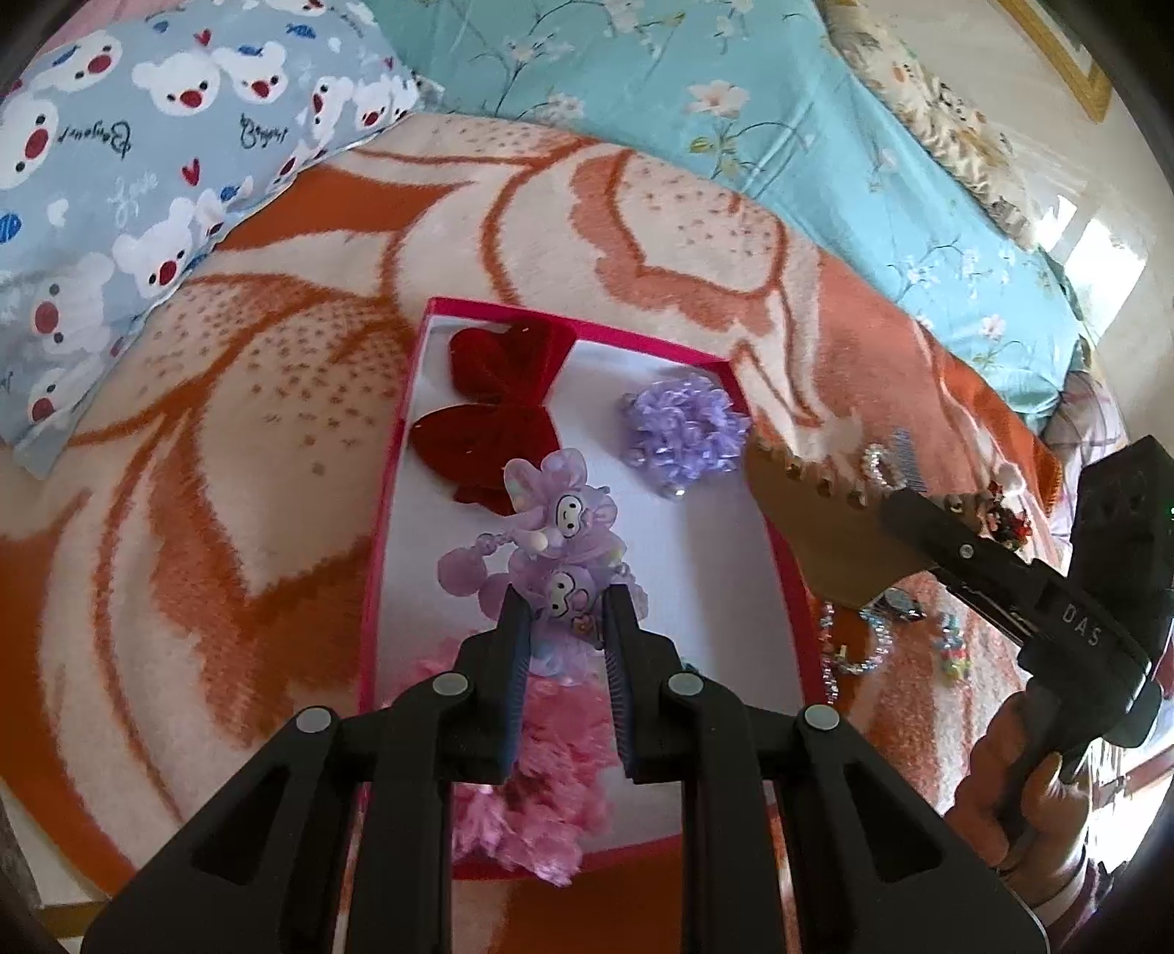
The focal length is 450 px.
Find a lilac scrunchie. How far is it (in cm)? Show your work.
Position in the image: (683, 430)
Edges: (658, 380), (705, 477)
Size in the image = sqrt((705 - 658)^2 + (477 - 380)^2) = 108 px
Real size: about 6.5 cm
Distance = focal length * real size / size in the image = 450 * 6.5 / 108 = 27.1 cm
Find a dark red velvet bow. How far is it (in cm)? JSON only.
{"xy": [492, 412], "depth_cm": 23.3}
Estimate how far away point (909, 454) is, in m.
0.36
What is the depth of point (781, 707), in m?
0.20
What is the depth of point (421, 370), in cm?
24.1
